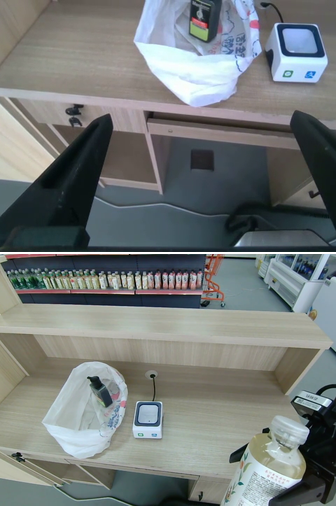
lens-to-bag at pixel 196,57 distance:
401 mm
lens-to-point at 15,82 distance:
489 mm
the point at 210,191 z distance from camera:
1068 mm
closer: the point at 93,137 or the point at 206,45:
the point at 93,137
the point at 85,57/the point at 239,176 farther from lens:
the point at 239,176
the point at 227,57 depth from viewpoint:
406 mm
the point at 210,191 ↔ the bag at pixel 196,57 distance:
807 mm
